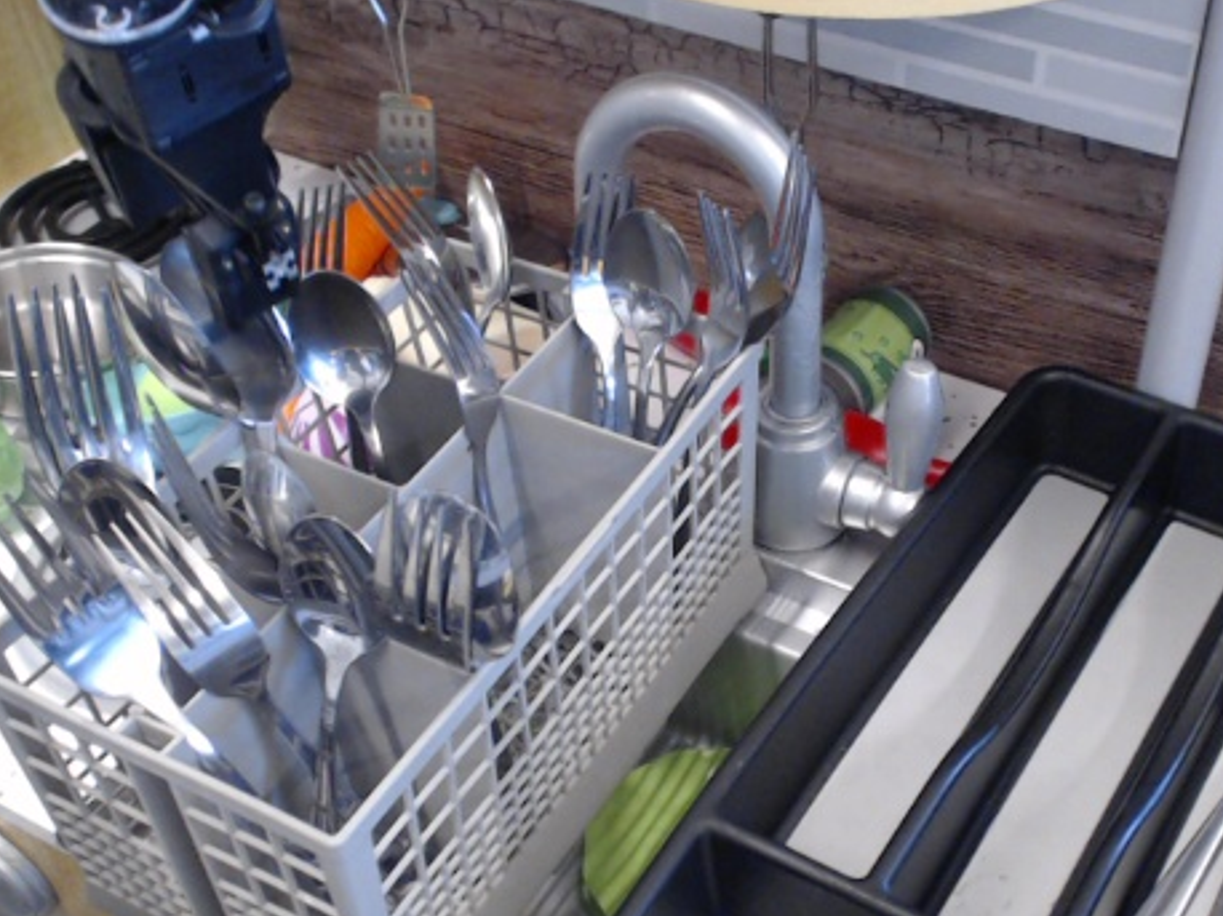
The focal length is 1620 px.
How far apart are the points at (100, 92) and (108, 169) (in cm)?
5.1
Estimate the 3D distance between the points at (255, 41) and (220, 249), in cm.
5.7
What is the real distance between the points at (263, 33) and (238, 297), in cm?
7.7
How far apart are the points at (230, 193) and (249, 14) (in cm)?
4.7
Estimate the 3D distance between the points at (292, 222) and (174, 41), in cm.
6.6
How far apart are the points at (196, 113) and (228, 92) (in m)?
0.011
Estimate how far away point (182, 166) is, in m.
0.447
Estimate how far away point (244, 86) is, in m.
0.453
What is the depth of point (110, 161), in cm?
49.6
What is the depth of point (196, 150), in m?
0.450
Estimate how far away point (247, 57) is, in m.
0.445
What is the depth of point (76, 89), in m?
0.471
